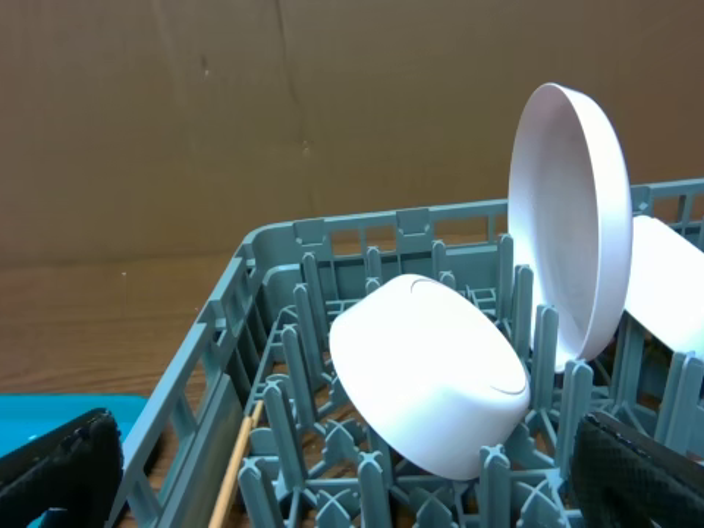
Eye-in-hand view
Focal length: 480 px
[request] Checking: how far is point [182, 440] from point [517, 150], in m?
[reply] 0.305 m
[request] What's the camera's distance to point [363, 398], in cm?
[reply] 23.2 cm
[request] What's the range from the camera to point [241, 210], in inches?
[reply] 25.1 in
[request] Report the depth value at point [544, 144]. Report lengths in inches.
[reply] 13.0 in
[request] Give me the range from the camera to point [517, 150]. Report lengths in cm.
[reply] 36.4 cm
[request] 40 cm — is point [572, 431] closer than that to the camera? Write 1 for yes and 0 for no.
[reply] 1
